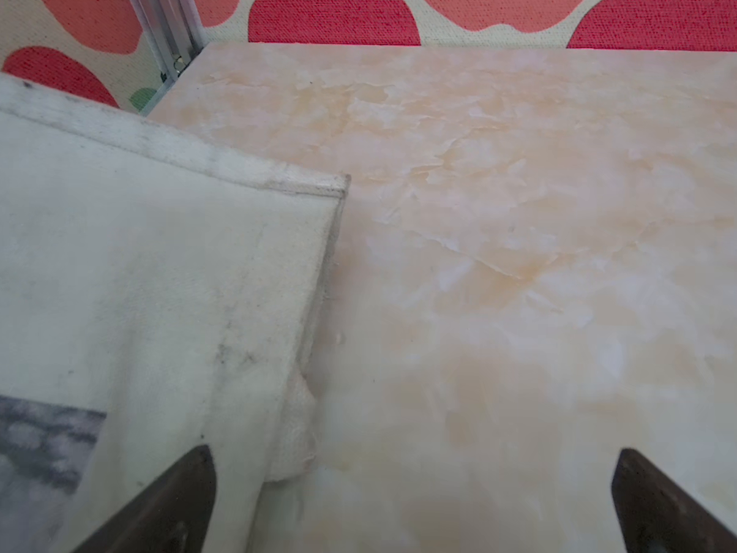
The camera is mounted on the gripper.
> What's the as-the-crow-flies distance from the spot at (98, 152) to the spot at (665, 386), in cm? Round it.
Just about 24 centimetres.
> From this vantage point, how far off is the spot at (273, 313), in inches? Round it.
Maybe 6 inches.
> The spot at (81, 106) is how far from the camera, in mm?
Around 159 millimetres.
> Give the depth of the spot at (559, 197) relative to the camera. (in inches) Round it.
Somewhere near 9 inches.
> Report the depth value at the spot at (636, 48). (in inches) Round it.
Looks like 15 inches.
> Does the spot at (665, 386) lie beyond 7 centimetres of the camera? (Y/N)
Y.
